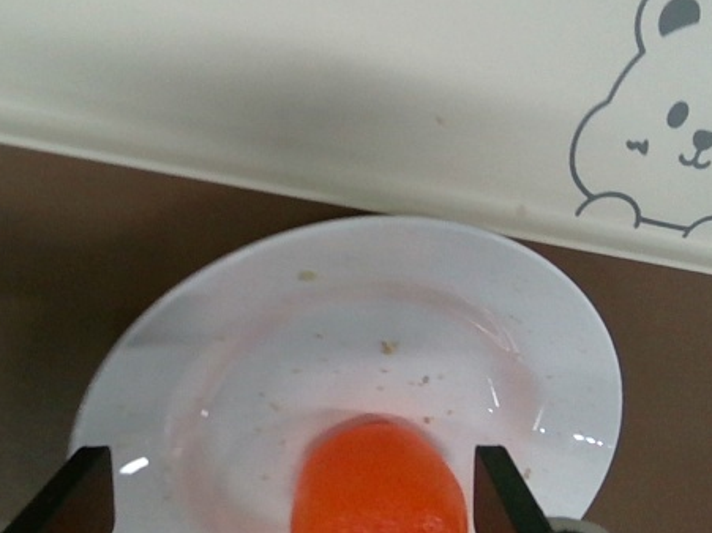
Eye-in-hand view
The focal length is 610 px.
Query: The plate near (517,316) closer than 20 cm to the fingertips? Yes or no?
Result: Yes.
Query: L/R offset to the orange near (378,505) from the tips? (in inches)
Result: 1.0 in right.
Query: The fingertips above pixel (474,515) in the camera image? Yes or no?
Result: Yes.
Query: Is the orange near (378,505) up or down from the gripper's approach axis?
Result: Down.
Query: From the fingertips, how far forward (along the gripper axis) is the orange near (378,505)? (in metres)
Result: About 0.052 m.
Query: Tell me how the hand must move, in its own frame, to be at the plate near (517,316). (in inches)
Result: 3.2 in right, then 0.8 in up, then 3.0 in forward.
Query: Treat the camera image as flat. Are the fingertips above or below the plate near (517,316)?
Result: Below.
